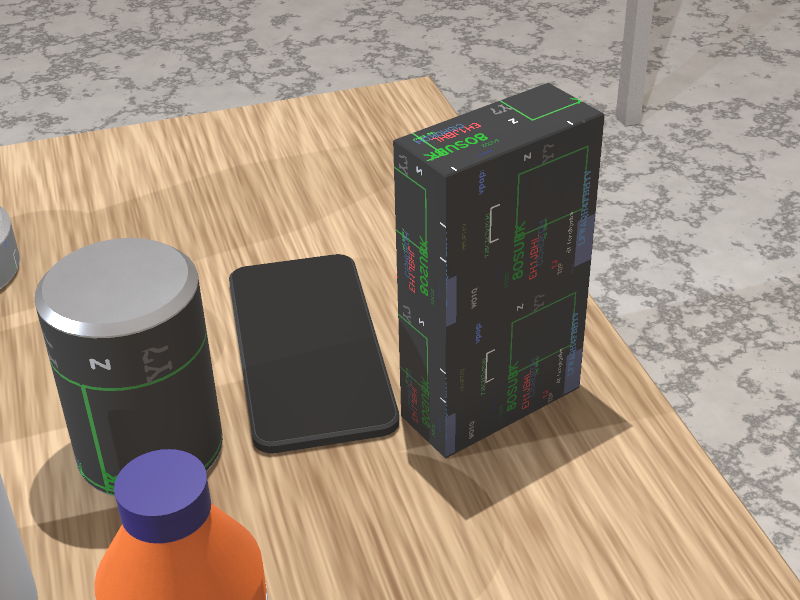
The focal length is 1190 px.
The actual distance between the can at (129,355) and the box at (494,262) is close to 17 centimeters.
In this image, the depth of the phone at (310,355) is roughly 66 centimeters.
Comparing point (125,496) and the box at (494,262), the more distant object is the box at (494,262).
